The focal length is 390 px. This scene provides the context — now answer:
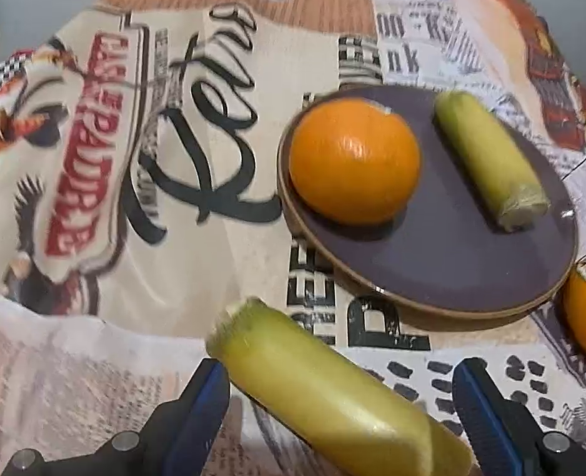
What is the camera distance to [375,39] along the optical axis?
14.38 inches

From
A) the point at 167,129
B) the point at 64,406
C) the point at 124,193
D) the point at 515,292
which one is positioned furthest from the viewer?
the point at 167,129

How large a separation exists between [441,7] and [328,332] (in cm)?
44.8

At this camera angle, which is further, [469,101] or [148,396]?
[469,101]

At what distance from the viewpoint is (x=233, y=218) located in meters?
0.207

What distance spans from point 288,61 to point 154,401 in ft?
0.969

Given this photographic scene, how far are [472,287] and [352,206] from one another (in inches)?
2.95

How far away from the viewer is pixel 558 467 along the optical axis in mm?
53

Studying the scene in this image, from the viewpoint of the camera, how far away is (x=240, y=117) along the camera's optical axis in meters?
0.269

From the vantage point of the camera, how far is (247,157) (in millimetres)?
237

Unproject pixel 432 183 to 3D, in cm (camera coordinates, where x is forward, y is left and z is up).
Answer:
(23.0, -8.7, 3.5)

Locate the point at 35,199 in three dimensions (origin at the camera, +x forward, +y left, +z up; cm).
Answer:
(19.6, 15.8, 2.6)

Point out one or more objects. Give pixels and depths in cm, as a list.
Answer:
- yellow-green corn cob (492,160): 20.8 cm
- dark purple plate (442,262): 19.5 cm

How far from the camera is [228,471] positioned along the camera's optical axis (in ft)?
0.436

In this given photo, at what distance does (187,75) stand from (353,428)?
264 millimetres

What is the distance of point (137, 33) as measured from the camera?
32.8 centimetres

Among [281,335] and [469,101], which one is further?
[469,101]

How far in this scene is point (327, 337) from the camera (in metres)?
0.170
